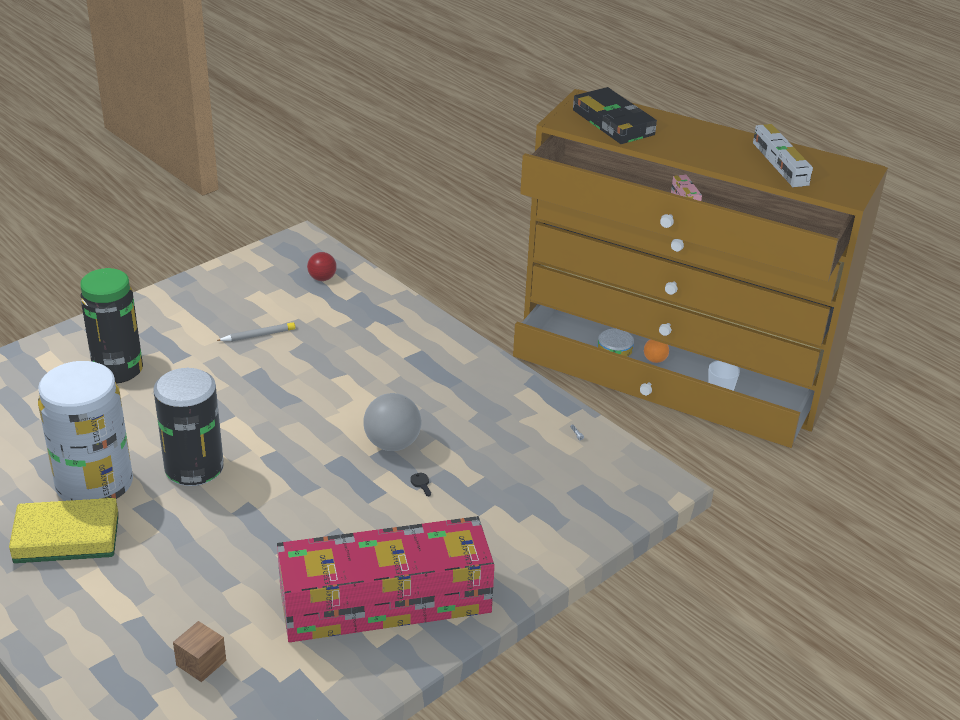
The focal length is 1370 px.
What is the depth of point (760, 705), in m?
2.476
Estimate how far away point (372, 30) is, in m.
4.764
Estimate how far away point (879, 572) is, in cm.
275.4
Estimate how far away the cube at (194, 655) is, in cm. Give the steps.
Physical size ≈ 4.9 cm
Edges: (181, 667), (219, 634)
Size in pixels = √((219 − 181)² + (667 − 634)²) = 50 px
Depth = focal length × physical size / size in pixels = 1370 × 4.9 / 50 = 134.3 cm
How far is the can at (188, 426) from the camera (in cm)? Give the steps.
Physical size ≈ 13.3 cm
Edges: (182, 368), (195, 485)
Size in pixels = √((195 − 182)² + (485 − 368)²) = 118 px
Depth = focal length × physical size / size in pixels = 1370 × 13.3 / 118 = 154.4 cm
